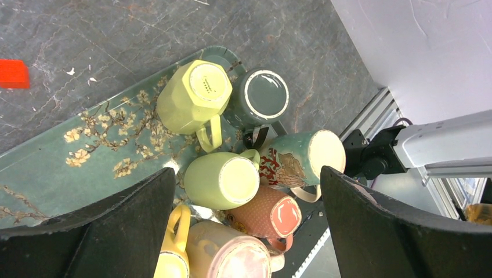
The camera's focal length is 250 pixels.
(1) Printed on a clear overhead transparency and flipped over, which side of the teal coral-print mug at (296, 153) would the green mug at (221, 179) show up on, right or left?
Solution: Right.
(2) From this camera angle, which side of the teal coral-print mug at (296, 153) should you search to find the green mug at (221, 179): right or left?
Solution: Left.
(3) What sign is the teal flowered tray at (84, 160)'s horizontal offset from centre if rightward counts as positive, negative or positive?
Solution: Negative.
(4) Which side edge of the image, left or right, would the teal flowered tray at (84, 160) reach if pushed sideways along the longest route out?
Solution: Right.
